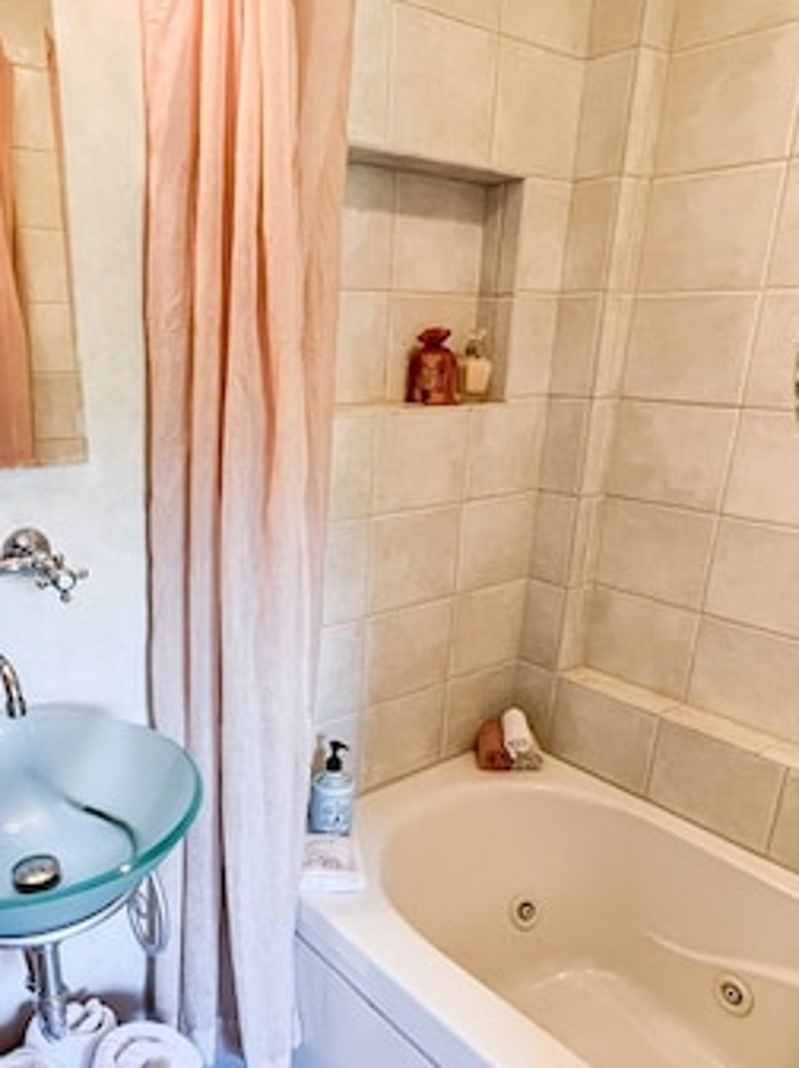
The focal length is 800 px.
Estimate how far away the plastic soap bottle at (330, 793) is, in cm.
150.7
